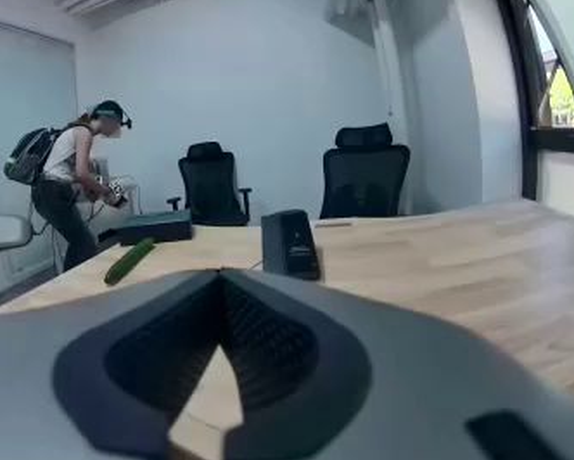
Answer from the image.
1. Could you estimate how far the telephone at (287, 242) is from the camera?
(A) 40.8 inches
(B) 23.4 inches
B
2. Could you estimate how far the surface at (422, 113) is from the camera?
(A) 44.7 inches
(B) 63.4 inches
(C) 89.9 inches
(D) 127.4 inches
B
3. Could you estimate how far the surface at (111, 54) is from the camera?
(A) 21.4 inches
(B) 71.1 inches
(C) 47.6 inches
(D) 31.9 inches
B
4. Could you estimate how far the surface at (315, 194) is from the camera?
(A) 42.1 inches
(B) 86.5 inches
B
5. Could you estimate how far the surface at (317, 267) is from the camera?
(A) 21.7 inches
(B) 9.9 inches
A
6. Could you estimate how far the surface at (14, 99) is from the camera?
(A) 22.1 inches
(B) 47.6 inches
B
